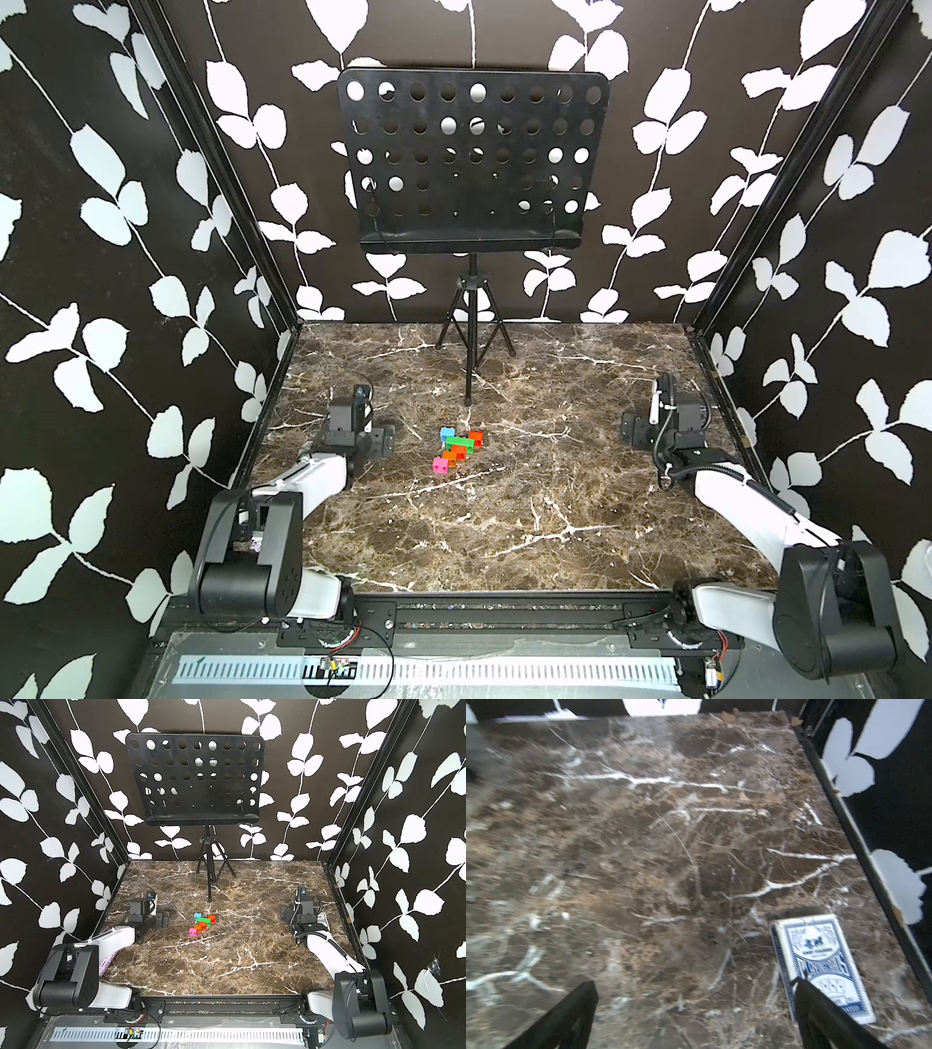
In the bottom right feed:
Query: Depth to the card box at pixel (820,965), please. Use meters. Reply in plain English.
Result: Looks like 0.19 m.
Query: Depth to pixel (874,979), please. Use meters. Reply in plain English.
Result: Looks like 0.21 m.
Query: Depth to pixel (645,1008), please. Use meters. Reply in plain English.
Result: Looks like 0.18 m.
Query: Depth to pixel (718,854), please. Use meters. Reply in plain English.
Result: Looks like 0.25 m.
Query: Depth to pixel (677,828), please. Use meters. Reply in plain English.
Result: Looks like 0.26 m.
